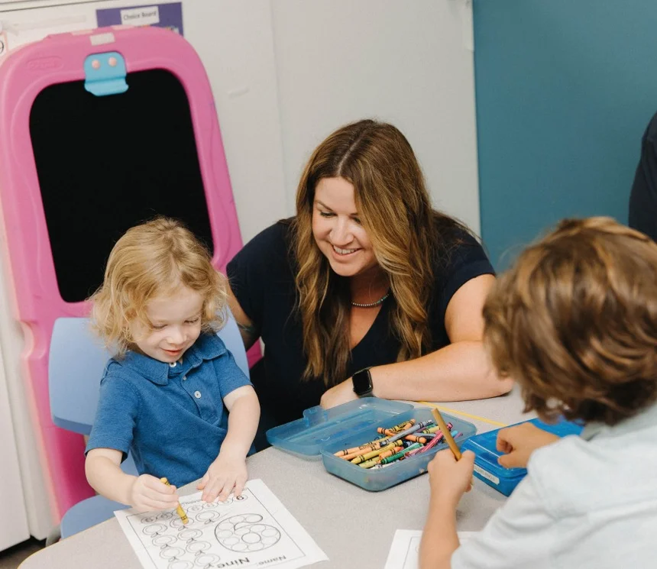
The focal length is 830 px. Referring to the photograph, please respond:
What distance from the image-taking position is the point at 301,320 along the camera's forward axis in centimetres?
185

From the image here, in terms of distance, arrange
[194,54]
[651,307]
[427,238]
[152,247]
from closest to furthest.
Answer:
[651,307], [152,247], [427,238], [194,54]

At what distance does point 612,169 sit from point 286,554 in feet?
6.95

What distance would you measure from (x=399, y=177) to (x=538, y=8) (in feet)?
4.83

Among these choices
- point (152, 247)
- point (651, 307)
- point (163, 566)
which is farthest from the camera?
point (152, 247)

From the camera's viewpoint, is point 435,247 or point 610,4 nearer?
point 435,247

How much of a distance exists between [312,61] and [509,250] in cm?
178

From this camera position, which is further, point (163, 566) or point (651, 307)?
point (163, 566)

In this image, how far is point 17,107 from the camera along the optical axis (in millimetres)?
1841

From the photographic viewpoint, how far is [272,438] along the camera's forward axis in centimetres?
145

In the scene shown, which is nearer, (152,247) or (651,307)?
(651,307)

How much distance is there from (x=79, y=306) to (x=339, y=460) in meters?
0.93

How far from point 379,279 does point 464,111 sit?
1522 mm

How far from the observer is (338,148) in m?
1.73

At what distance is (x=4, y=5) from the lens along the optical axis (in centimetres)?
193

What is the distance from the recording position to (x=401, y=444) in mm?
1340

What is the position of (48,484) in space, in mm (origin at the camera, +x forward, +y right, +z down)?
(2074, -699, 499)

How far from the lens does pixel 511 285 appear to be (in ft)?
2.96

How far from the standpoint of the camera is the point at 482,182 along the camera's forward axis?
3264mm

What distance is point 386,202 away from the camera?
168 cm

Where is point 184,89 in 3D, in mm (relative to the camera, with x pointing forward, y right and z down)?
(2127, -368, -498)

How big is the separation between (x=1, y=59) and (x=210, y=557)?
4.34 feet

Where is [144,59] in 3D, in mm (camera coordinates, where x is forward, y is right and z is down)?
(2033, -449, -549)
